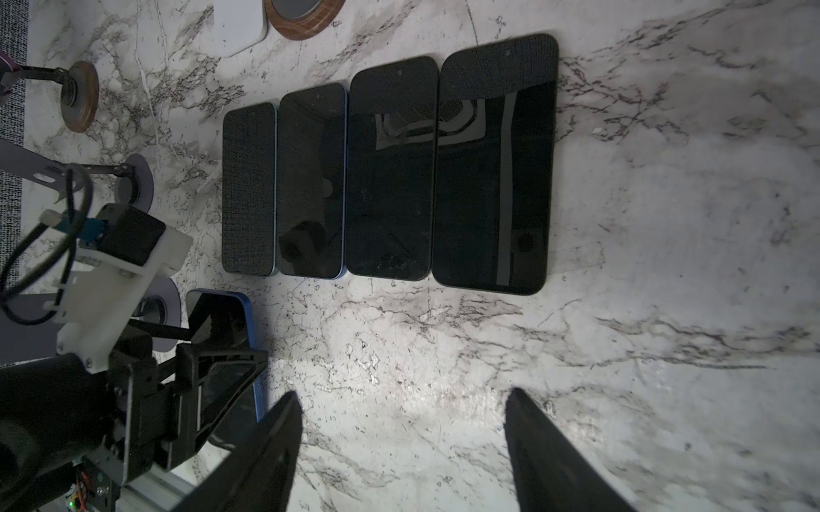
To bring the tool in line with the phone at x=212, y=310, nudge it left.
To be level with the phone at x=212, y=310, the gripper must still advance 15cm.
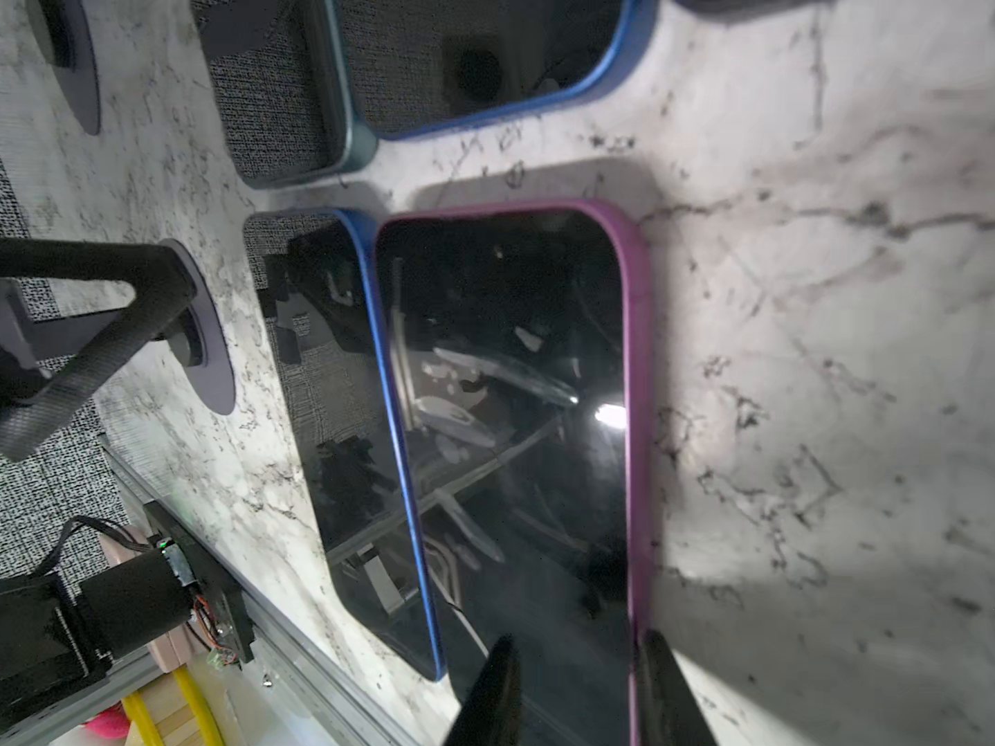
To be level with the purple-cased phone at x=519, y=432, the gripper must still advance 2cm.
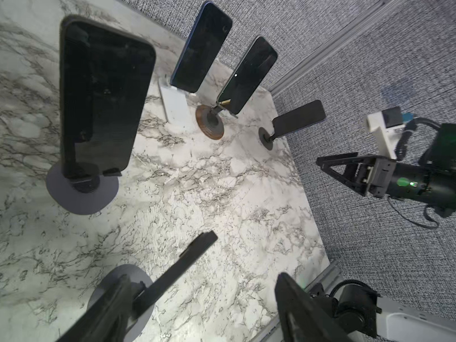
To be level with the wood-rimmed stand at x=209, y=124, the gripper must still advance 43cm.
